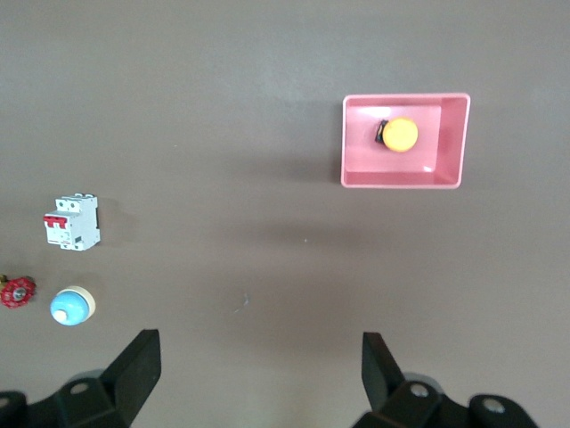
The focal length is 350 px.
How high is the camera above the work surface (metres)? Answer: 0.500
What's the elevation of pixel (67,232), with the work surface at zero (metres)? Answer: 0.065
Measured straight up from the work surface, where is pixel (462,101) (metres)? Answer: 0.062
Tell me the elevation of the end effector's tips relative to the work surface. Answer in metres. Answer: 0.359
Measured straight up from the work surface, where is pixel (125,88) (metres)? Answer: 0.000
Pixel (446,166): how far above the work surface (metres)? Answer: 0.036
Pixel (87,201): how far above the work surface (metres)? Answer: 0.023
